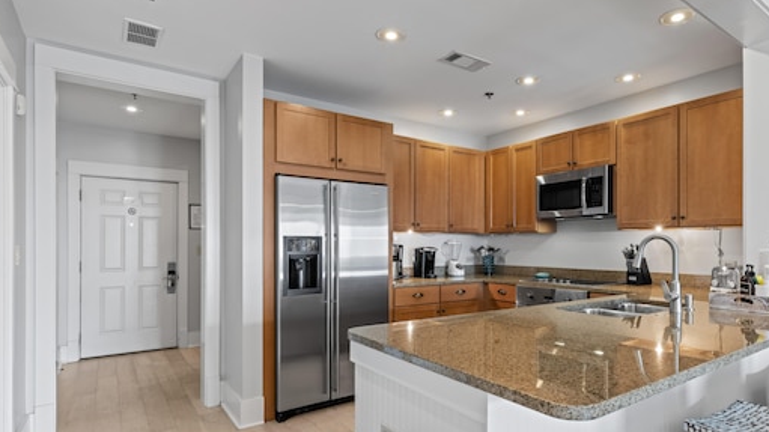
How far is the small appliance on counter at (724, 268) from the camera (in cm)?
243.2
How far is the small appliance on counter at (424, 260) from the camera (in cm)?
466.0
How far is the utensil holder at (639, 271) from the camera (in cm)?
387.6
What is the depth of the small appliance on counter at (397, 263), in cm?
468.8
